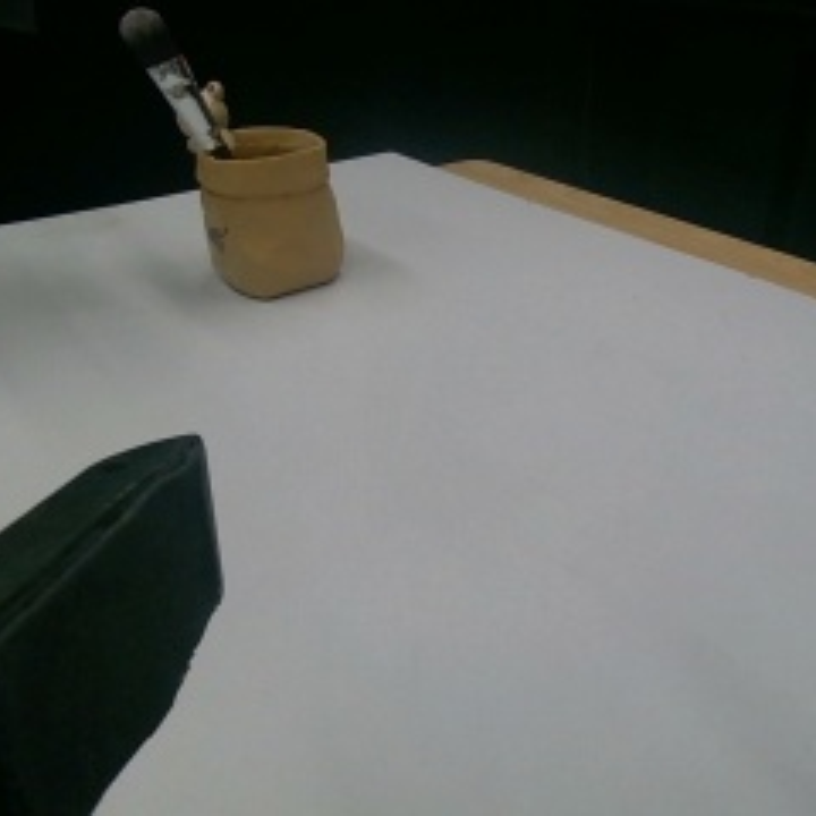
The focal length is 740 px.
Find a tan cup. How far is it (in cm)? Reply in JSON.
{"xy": [266, 198], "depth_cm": 38.9}
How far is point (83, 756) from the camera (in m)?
0.060
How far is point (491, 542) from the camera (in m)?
0.250
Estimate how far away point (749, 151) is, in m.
1.530
